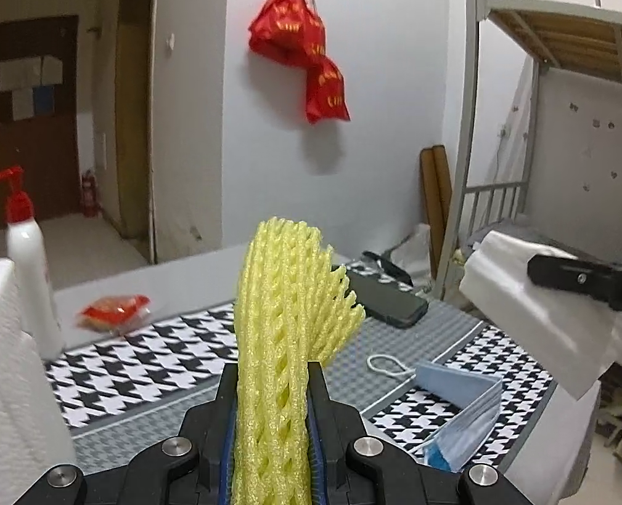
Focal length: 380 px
[INFO] the point at column 67, row 282 distance from viewpoint: 2.00 metres
[INFO] camera depth of the point at column 543, row 236: 1.68 metres
[INFO] the point at column 293, row 349 z-depth: 0.10 metres
[INFO] range to the point at column 248, row 131: 1.42 metres
[INFO] the point at column 252, row 436 depth estimate: 0.08 metres
[INFO] estimated depth of the point at column 20, row 68: 2.43 metres
[INFO] depth to the point at column 140, row 59: 2.24 metres
